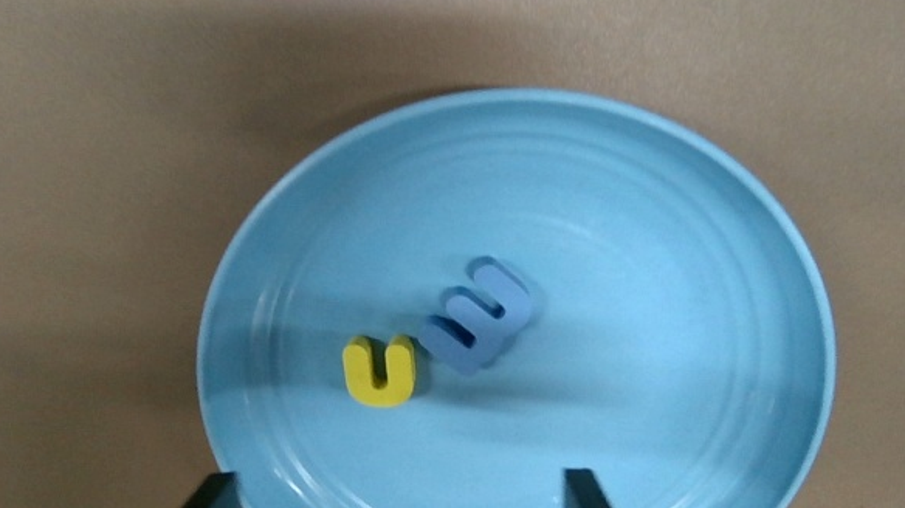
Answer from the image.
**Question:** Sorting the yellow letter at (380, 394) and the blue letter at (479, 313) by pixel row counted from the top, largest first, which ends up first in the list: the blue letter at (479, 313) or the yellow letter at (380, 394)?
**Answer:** the yellow letter

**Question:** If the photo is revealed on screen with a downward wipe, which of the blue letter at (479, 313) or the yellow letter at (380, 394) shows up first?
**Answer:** the blue letter

